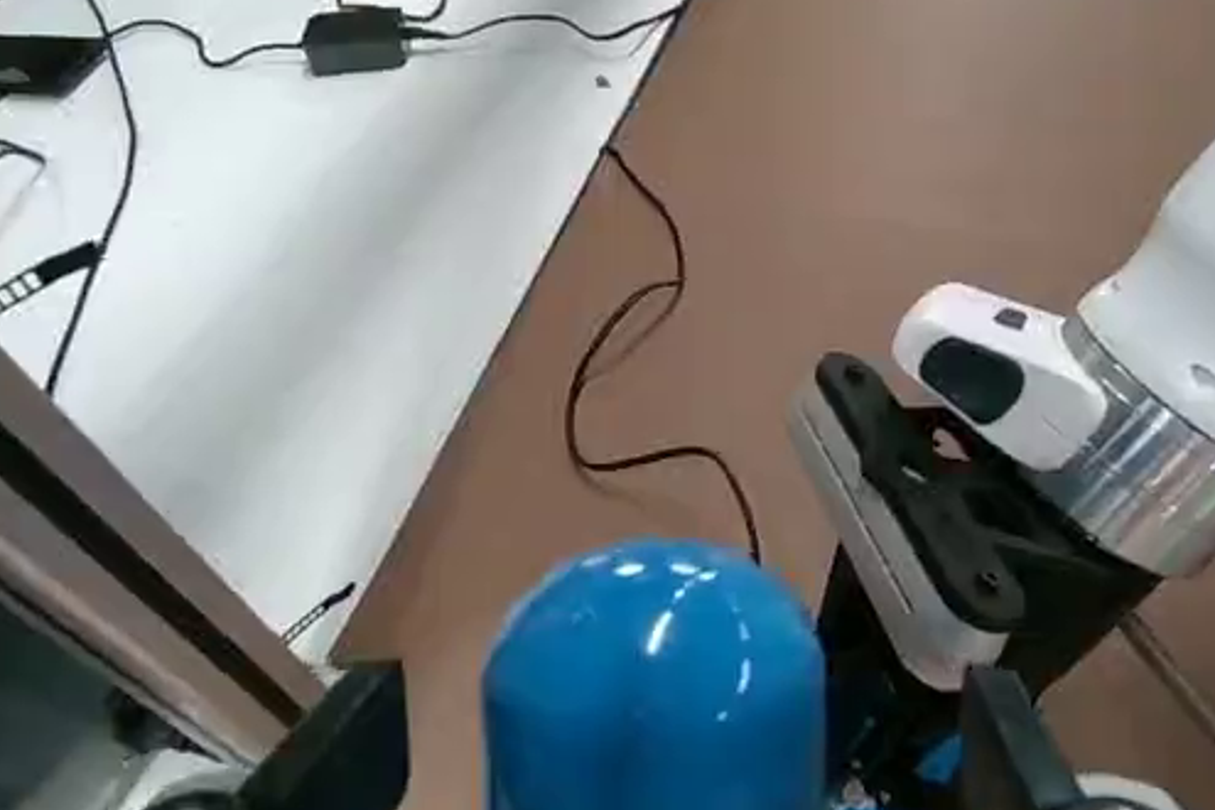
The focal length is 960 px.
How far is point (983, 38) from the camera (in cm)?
83.5
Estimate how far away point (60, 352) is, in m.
0.653
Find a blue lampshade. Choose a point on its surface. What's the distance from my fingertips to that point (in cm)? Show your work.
Where the fingertips would meet: pixel (690, 678), depth ≈ 15.6 cm
Blue lampshade: pixel (656, 737), depth ≈ 11.3 cm
Ahead = object depth - fingertip depth = 11.3 - 15.6 = -4.3 cm
Right of the fingertips ≈ -0.2 cm
Down from the fingertips ≈ -0.7 cm
Straight-line distance = sqrt(ahead^2 + right^2 + down^2) = sqrt((-4.3)^2 + (-0.2)^2 + (-0.7)^2) = 4.4 cm
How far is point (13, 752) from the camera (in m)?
0.421
